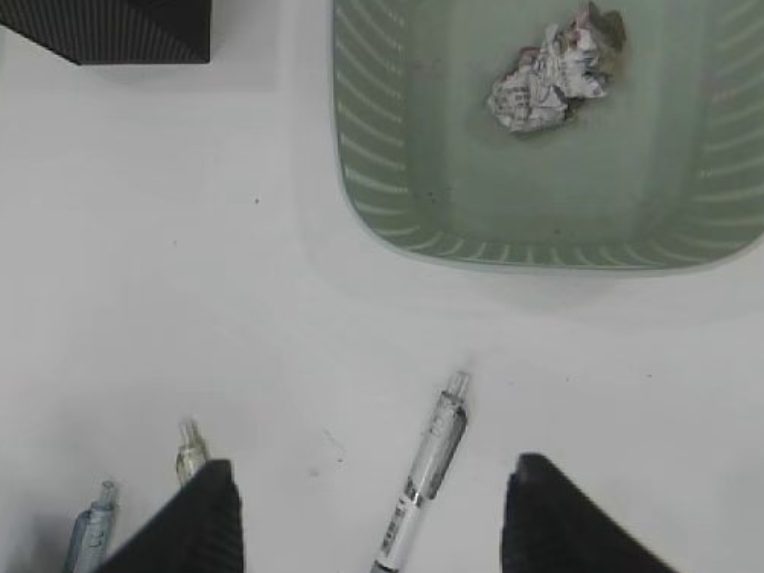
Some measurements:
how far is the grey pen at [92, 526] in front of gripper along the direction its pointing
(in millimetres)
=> 199 millimetres
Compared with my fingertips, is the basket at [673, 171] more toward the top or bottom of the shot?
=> top
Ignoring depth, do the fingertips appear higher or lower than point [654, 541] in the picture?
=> higher
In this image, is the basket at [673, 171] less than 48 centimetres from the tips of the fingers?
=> yes
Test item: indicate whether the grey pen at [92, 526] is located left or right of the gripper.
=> left
